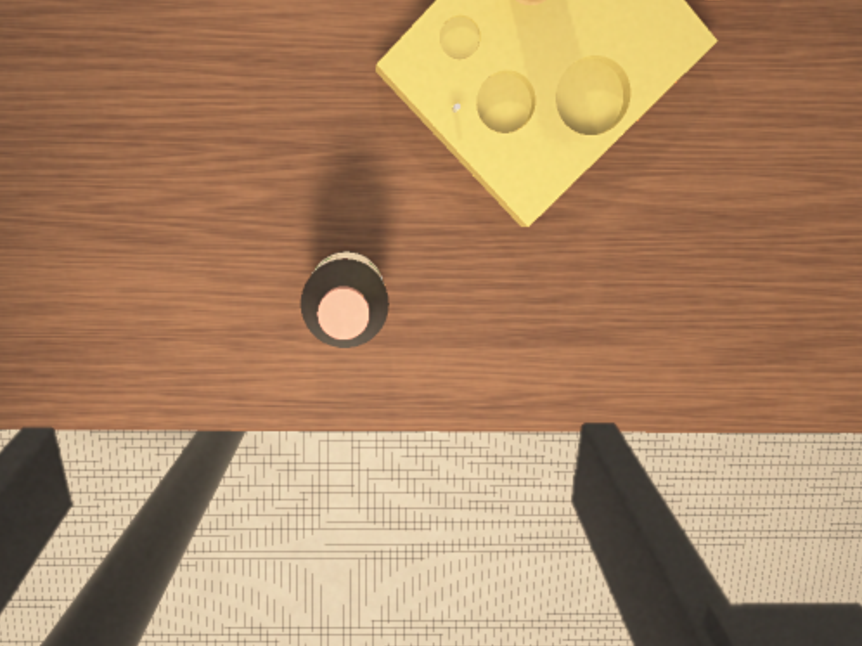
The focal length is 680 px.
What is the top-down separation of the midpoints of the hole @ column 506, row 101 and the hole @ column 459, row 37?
5.5 cm
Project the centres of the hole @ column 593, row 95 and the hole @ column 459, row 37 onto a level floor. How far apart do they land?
10.4 cm
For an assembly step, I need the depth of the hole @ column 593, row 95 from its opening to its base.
1.4 cm
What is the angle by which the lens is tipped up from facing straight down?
11 degrees
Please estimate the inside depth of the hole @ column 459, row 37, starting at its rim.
0.5 cm
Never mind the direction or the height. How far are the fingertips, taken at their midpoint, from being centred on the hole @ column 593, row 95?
21.5 cm
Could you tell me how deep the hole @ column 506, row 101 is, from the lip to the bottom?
1.3 cm
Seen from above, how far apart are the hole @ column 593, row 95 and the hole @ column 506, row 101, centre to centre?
6.3 cm
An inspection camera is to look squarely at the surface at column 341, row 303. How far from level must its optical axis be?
90 degrees
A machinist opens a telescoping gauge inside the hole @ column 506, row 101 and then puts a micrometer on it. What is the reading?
4.3 cm
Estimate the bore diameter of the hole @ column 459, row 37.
2.9 cm
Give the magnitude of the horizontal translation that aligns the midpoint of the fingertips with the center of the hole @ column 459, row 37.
18.1 cm
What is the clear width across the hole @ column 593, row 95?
5.4 cm
